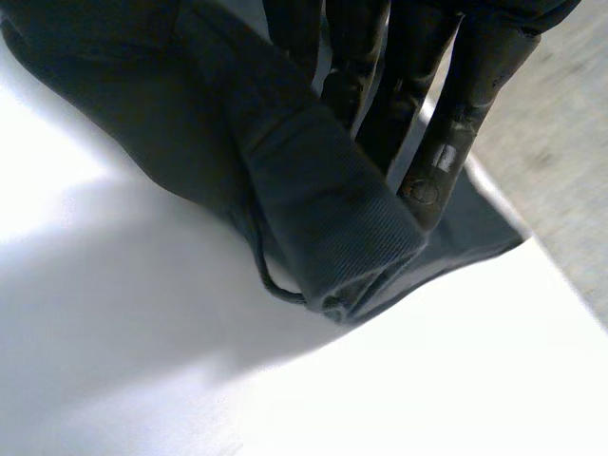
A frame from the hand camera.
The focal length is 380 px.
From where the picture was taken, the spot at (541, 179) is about 0.532 metres away.
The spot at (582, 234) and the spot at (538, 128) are 0.159 metres apart.
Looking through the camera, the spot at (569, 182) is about 0.511 metres away.
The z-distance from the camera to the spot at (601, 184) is 0.491 metres.
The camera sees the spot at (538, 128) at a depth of 0.522 metres.
